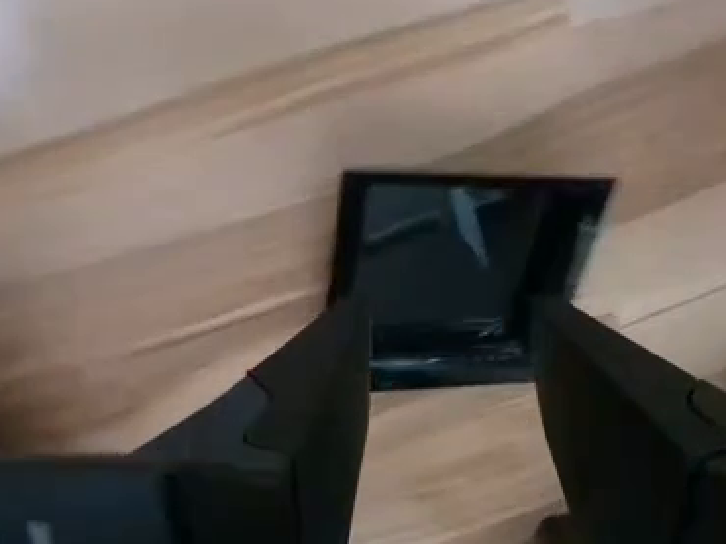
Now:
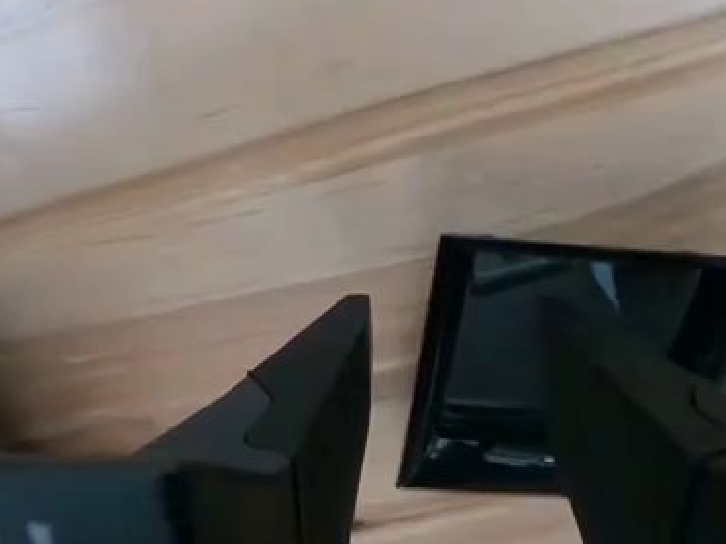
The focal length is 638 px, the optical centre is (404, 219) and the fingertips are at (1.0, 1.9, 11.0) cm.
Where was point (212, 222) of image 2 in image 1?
[133, 176]
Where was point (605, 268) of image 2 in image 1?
[466, 202]
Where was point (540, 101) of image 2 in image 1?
[407, 60]
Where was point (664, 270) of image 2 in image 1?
[516, 191]
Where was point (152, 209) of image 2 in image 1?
[74, 167]
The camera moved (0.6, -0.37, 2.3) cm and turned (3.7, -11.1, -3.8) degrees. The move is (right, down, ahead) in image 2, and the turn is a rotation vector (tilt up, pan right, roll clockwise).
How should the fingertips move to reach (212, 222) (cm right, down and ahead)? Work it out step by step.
In image 1: (133, 176)
Lens distortion: small
Corrected for the turn = (133, 176) rotated by (-3.7, 11.1, 3.8) degrees = (272, 206)
Parallax in x = 272 - 212 = 60 px
Pixels from centre = 272 - 404 = -132 px
Depth = (focal length · move right - pixels from centre · move ahead) / parallax = (638 · 0.6 - (-132) · 2.3) / 60 = (382.8 - (-303.6)) / 60 = 686.4 / 60 = 11.4 cm
Right of the camera = (x - centre x) · depth / focal length = (212 - 404) · 11.4 / 638 = -3.4 cm
Down from the camera = (y - centre y) · depth / focal length = (222 - 219) · 11.4 / 638 = 0.1 cm
From the fingertips = (right, down, depth) - fingertips = (-3.4, 0.1, 11.4) - (1.0, 1.9, 11.0) = (-4.4, -1.8, 0.4) cm
Is that point where the fingertips would close? maybe
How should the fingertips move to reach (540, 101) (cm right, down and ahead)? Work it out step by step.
In image 1: (407, 60)
Lens distortion: small
Corrected for the turn = (407, 60) rotated by (-3.7, 11.1, 3.8) degrees = (541, 105)
Parallax in y = 105 - 101 = 4 px, too small to triangulate
Estimated depth ≈ 10.8 cm
Right of the camera = (x - centre x) · depth / focal length = (540 - 404) · 10.8 / 638 = 2.3 cm
Down from the camera = (y - centre y) · depth / focal length = (101 - 219) · 10.8 / 638 = -2.0 cm
From the fingertips = (right, down, depth) - fingertips = (2.3, -2.0, 10.8) - (1.0, 1.9, 11.0) = (1.3, -3.9, -0.2) cm
Is that point where the fingertips would close? no
